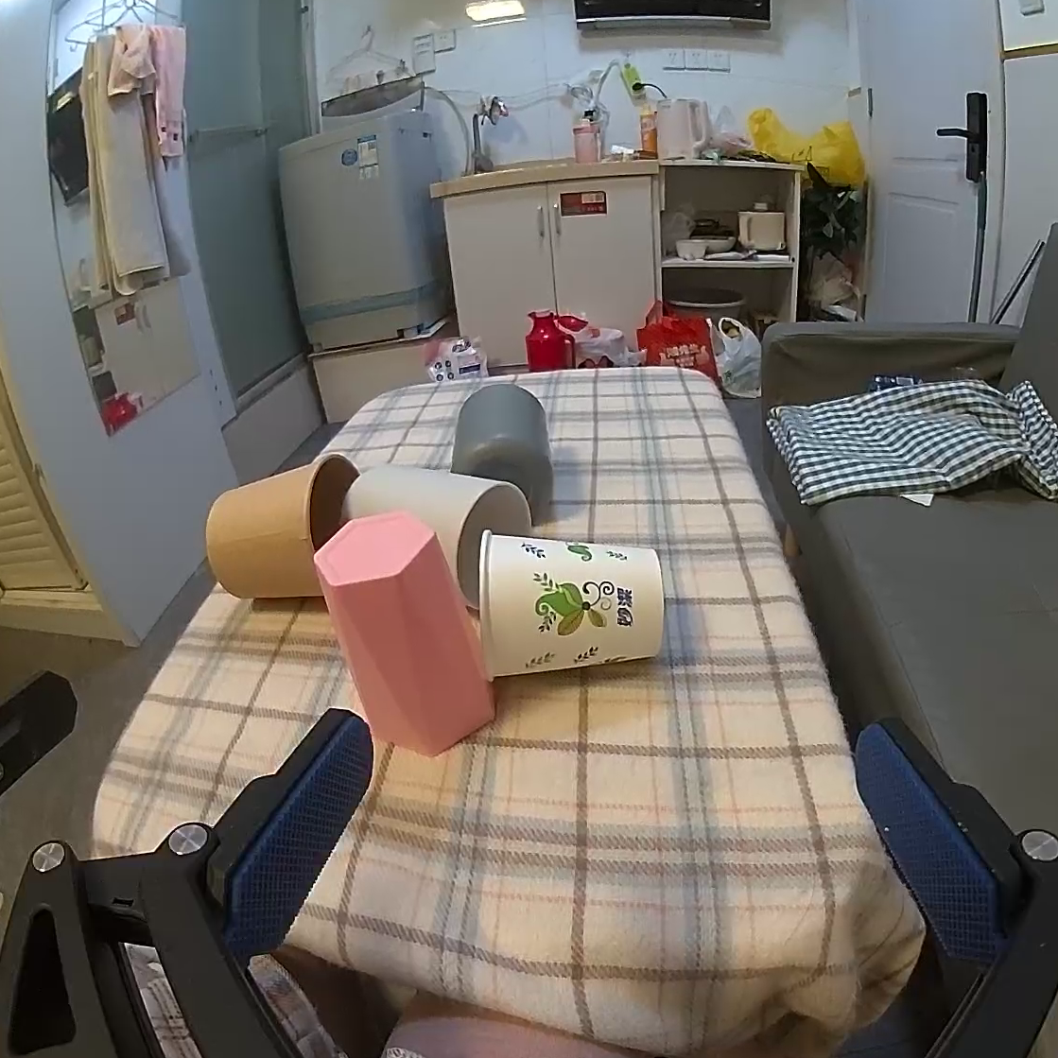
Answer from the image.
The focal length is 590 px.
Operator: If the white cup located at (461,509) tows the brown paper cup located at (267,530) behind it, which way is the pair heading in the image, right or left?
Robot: right
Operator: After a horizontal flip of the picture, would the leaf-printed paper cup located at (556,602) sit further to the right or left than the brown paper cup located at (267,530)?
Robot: left
